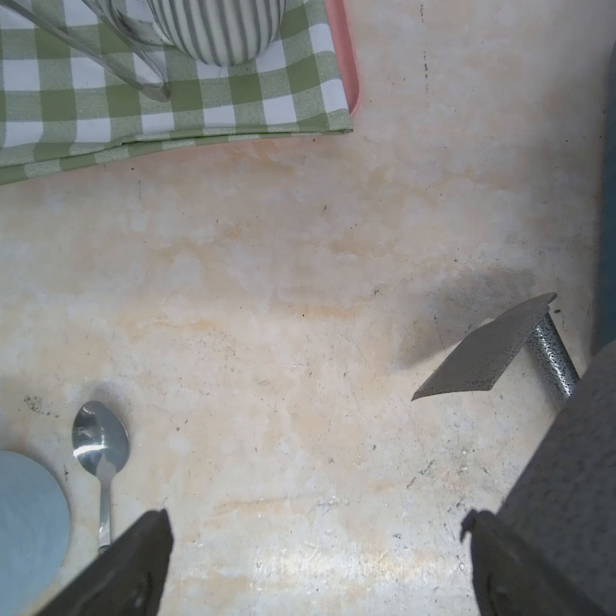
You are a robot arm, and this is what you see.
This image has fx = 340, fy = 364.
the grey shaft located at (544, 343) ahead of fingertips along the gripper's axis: 155 millimeters
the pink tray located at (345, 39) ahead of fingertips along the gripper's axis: 287 millimeters
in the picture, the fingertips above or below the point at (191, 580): above
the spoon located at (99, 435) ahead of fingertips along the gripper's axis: 111 millimeters
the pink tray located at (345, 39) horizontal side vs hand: right
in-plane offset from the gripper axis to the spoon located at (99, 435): 138 millimeters left, then 77 millimeters down
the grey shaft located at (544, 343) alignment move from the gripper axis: 172 millimeters right, then 36 millimeters down
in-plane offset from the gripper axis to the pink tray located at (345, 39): 32 millimeters right, then 155 millimeters up
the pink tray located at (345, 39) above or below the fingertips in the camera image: above
